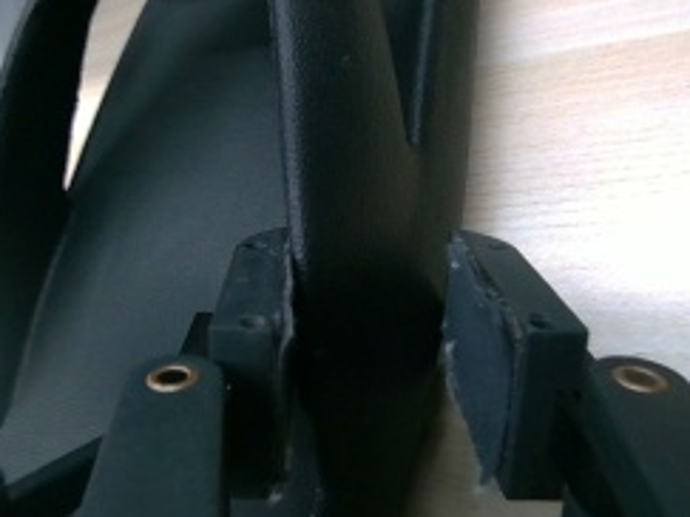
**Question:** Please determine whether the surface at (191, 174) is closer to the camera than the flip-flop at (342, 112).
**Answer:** No

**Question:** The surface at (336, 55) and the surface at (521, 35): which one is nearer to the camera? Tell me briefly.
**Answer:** Should be the surface at (336, 55).

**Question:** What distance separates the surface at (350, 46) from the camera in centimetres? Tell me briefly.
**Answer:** Roughly 8.4 cm.

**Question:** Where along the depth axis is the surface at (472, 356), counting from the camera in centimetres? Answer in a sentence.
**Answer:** Its depth is about 8.4 cm.

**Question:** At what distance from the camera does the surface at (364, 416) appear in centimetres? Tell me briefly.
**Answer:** Approximately 8.6 cm.

